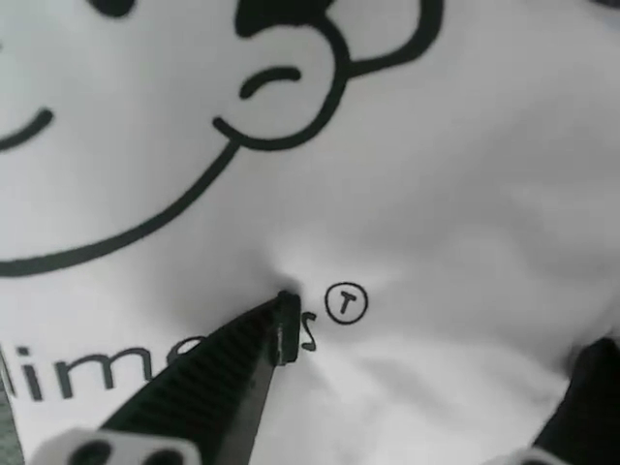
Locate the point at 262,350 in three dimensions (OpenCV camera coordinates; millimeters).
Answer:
(-16, 33, 124)

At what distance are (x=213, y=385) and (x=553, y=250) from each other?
0.10 m

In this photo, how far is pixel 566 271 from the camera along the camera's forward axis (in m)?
0.13

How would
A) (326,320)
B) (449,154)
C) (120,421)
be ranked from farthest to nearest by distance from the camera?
(326,320) → (449,154) → (120,421)

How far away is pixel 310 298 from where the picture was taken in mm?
137

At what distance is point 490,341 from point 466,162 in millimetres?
60

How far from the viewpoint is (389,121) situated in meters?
0.12

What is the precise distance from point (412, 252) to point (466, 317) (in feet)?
0.09

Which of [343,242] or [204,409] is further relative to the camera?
[343,242]

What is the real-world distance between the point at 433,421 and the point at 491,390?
0.075 feet

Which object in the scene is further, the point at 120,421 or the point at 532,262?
the point at 532,262

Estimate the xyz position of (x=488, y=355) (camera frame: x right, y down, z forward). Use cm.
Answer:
(5.5, 3.9, 14.2)

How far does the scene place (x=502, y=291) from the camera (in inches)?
5.21

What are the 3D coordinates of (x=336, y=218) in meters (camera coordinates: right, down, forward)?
(0.005, -0.004, 0.127)

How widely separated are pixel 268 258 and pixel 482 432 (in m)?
0.10

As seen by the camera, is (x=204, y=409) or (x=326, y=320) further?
(x=326, y=320)

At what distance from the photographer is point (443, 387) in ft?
0.48

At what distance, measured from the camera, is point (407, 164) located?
119 millimetres

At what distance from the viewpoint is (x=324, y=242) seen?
130mm

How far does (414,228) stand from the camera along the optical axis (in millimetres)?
126

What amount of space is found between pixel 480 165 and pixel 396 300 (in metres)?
0.05

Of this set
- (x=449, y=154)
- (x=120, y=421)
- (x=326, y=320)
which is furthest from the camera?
(x=326, y=320)

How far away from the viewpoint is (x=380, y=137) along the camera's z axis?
11.7 cm
